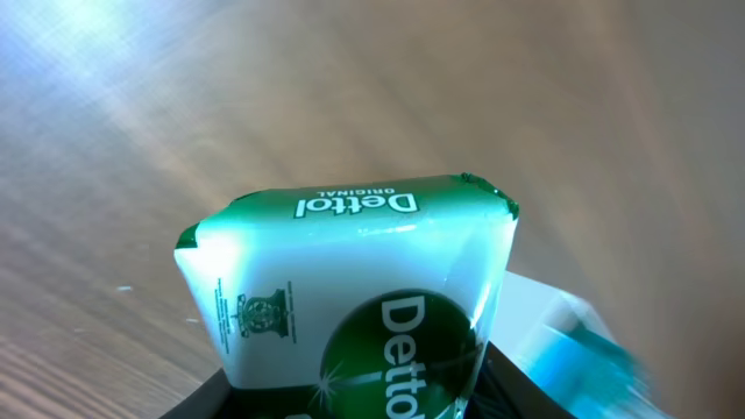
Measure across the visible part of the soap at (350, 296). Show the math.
Real size ≈ 5.0 cm
Edge pixels: (193, 296), (497, 296)
Apparent size = 497 - 193 = 304 px
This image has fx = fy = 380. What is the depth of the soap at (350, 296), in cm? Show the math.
Distance from the camera = focal length * real size / apparent size = 380 * 5.0 / 304 = 6.2 cm
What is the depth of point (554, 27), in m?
0.323
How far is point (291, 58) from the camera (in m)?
0.241
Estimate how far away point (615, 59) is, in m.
0.356
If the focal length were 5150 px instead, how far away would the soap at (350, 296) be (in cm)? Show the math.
Distance from the camera = focal length * real size / apparent size = 5150 * 5.0 / 304 = 84.7 cm
